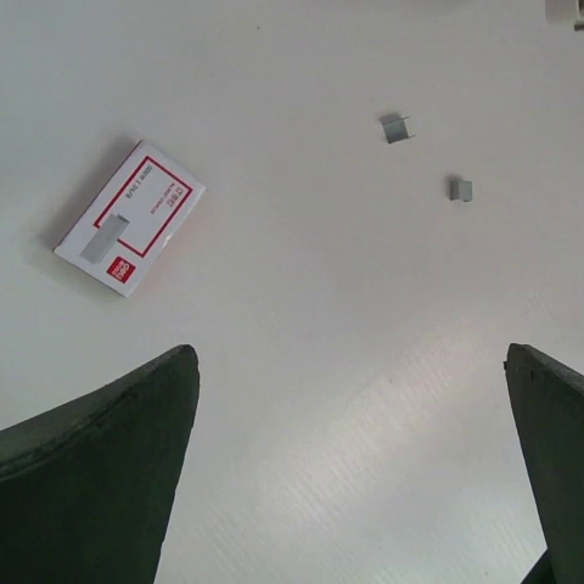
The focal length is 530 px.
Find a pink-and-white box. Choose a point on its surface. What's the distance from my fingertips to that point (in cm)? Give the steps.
Where the fingertips would meet: pixel (352, 357), depth ~ 14.9 cm
Pink-and-white box: pixel (124, 230), depth ~ 25.1 cm
Ahead = object depth - fingertip depth = 25.1 - 14.9 = 10.2 cm
Right of the fingertips ~ -11.1 cm
Down from the fingertips ~ -4.9 cm
Straight-line distance = sqrt(ahead**2 + right**2 + down**2) = sqrt(10.2**2 + (-11.1)**2 + (-4.9)**2) = 15.9 cm
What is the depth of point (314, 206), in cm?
30.8
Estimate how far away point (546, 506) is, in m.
0.120
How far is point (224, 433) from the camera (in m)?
0.284
